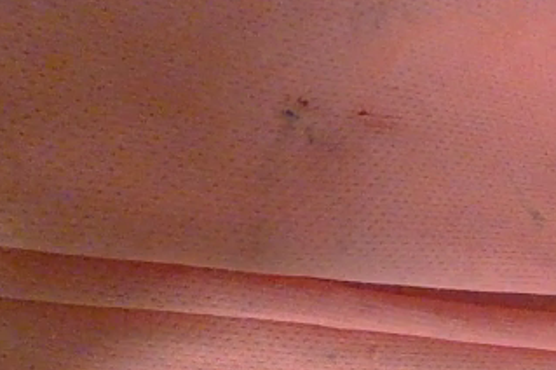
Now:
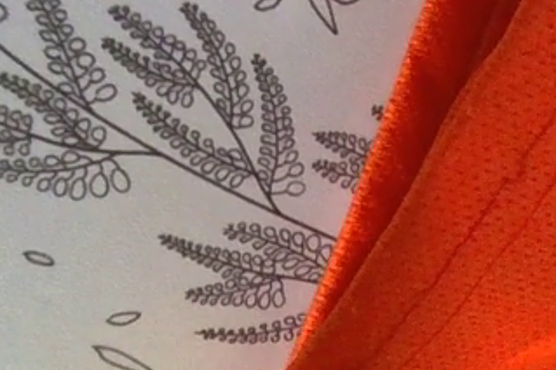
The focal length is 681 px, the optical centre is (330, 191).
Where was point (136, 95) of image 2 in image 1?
out of view
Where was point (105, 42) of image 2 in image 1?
out of view
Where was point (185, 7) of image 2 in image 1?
out of view
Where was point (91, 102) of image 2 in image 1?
out of view
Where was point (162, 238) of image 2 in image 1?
out of view
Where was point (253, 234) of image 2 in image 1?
out of view
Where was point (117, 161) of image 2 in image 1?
out of view
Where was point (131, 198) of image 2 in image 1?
out of view
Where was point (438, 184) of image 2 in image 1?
out of view
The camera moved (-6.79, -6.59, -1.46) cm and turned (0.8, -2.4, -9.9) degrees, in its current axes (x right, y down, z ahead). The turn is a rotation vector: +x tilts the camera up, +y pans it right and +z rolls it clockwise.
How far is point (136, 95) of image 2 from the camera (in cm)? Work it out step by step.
In image 1: out of view, so can't triangulate
Estimated depth ≈ 7.4 cm
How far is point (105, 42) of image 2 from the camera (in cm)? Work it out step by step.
In image 1: out of view, so can't triangulate
Estimated depth ≈ 7.2 cm
